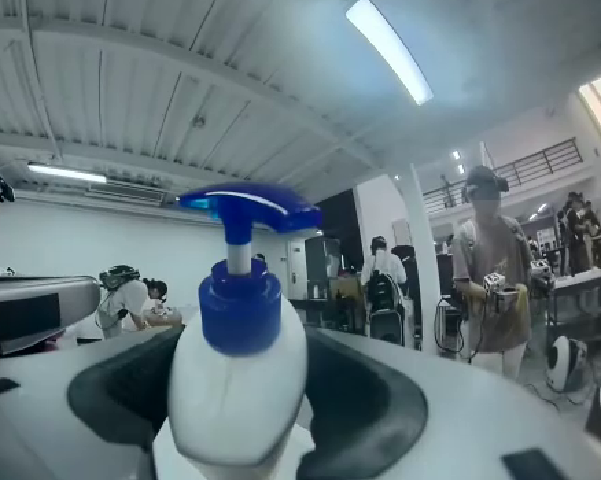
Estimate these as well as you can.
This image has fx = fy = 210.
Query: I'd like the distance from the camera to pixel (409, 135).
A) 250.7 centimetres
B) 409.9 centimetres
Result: A) 250.7 centimetres
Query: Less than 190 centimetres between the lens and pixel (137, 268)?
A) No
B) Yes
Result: A) No
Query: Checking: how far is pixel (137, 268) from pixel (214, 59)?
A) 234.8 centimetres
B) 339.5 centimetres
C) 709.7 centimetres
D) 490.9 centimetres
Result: B) 339.5 centimetres
